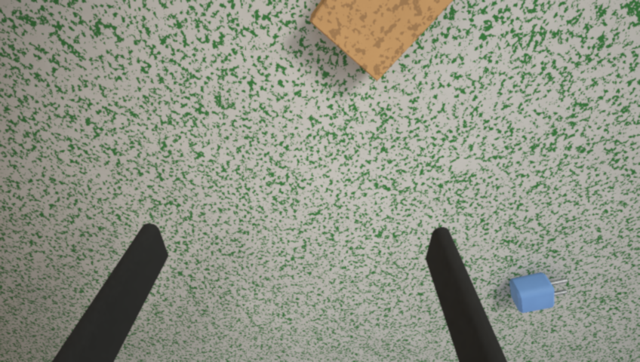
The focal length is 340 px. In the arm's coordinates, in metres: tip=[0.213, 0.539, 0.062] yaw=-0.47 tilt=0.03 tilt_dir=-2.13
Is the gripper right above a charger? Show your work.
Charger: pixel (534, 292)
Going straight down, the gripper lands at: (310, 101)
Gap right in the picture ~ 0.215 m
Gap up in the picture ~ -0.183 m
Picture right, in the arm's axes = (cos(yaw), sin(yaw)) = (cos(-0.47), sin(-0.47)) = (0.892, -0.453)
Picture up, in the arm's axes = (-sin(yaw), cos(yaw)) = (0.453, 0.892)
Move = gap right * picture right + gap up * picture up = 0.215 * (0.892, -0.453) + (-0.183) * (0.453, 0.892) = (0.109, -0.261) m
New position = tip + move = (0.213, 0.539) + (0.109, -0.261) = (0.322, 0.278) m
Distance to move = sqrt(0.109**2 + (-0.261)**2) = 0.283 m
Lined up (within 0.02 m)? 0.283 >= 0.02, so no
